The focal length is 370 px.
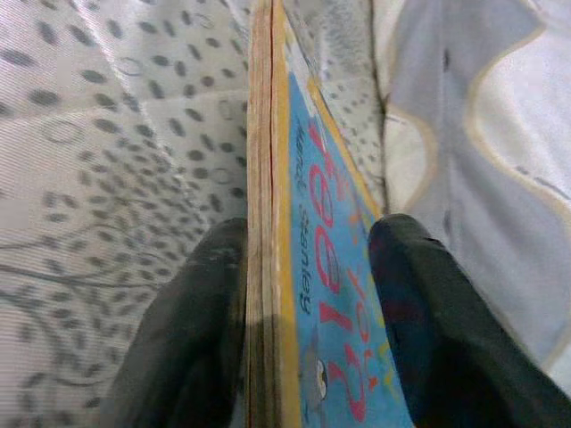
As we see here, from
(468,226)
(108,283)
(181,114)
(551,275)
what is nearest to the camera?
(108,283)

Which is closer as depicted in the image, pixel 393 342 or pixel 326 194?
pixel 393 342

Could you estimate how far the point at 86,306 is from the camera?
99mm

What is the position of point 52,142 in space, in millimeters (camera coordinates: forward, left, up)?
(107, 70, 21)

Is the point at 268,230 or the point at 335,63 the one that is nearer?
the point at 268,230

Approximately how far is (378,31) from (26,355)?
0.402 meters

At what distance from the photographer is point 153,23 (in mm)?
149

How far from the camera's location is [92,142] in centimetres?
11.5

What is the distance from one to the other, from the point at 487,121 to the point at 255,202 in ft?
0.796

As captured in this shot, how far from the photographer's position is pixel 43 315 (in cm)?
9.2

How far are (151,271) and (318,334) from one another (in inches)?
2.24

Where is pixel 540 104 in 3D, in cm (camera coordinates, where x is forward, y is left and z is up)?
(24.8, -17.2, 7.5)

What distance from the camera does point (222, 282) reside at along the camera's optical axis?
7.0 cm

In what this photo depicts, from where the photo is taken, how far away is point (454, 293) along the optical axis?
0.064 m

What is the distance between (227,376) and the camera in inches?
2.60

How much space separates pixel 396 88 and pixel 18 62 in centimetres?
30.9

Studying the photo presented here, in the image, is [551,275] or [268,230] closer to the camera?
[268,230]

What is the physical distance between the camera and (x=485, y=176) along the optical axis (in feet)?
0.842

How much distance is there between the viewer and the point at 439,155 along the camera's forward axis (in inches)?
11.42

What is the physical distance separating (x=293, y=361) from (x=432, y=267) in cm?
3.5

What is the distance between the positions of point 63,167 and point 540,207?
259 mm

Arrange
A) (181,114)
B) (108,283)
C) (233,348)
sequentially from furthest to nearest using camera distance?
(181,114), (108,283), (233,348)

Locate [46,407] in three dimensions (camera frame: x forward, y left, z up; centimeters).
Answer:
(8.7, 5.8, -4.6)
